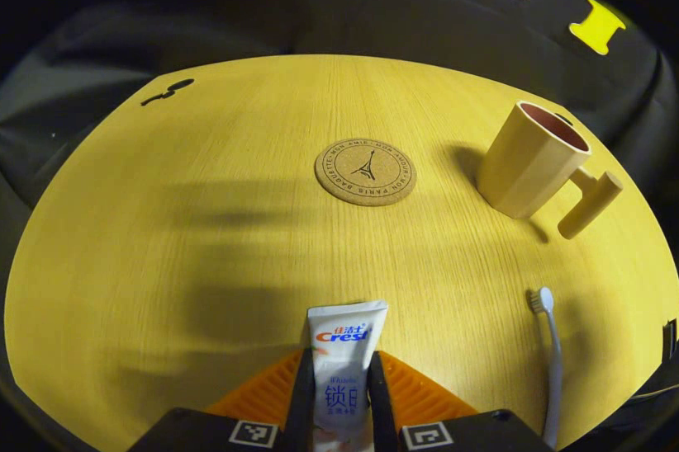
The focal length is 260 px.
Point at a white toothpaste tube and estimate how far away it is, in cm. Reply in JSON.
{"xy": [343, 326], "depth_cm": 12.5}
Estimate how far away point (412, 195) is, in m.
0.226
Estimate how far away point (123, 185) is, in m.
0.210
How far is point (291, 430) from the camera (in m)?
0.068
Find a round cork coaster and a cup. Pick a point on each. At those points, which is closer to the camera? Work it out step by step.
Round cork coaster: at (365, 171), depth ≈ 23.0 cm
Cup: at (538, 154), depth ≈ 14.7 cm
Comparison: 14.7 < 23.0
Closer: cup
